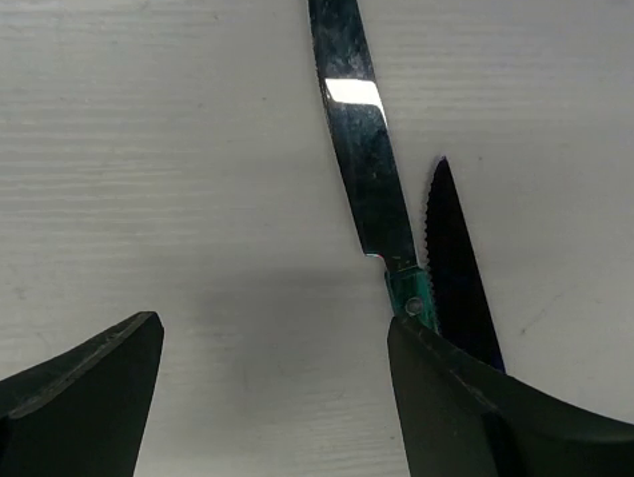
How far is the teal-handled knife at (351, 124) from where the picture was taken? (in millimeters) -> 165 millimeters
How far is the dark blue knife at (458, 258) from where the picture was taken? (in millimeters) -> 181 millimeters
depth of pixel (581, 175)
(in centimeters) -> 18.1 centimeters
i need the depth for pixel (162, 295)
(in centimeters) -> 17.2 centimeters
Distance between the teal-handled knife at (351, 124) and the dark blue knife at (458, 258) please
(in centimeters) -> 5.9 centimeters
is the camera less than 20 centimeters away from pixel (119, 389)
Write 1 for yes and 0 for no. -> 1
